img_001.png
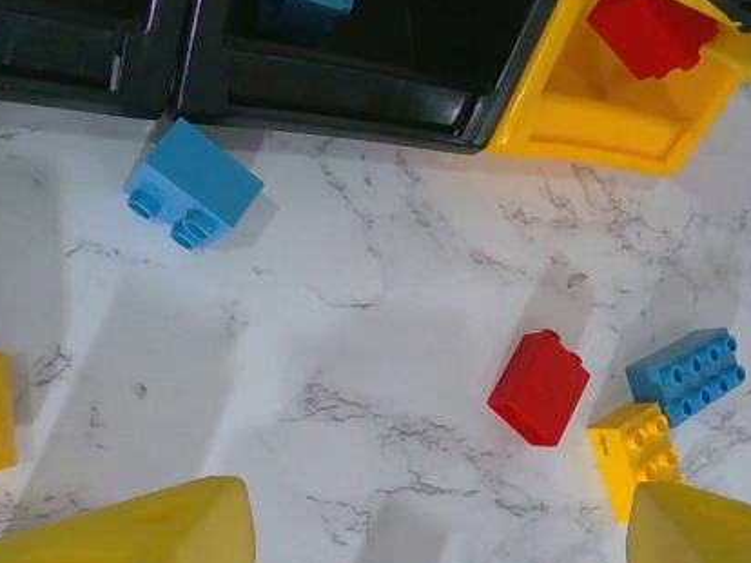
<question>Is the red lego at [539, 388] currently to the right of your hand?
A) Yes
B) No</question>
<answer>A</answer>
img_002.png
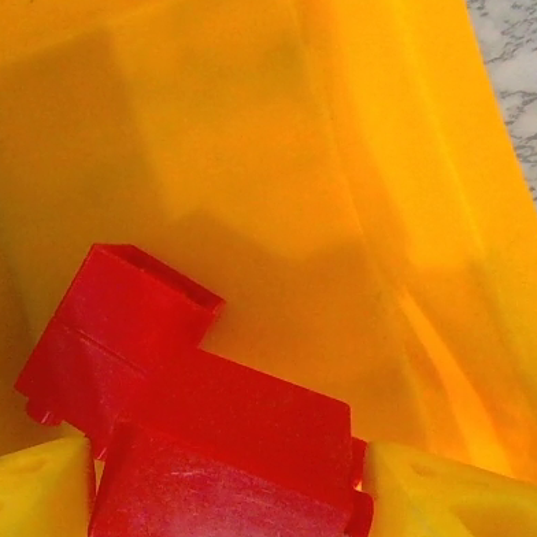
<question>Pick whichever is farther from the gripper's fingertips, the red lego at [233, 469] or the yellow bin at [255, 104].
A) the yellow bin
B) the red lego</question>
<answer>A</answer>
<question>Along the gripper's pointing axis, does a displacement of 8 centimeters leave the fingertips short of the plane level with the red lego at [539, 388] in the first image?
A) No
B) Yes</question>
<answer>B</answer>
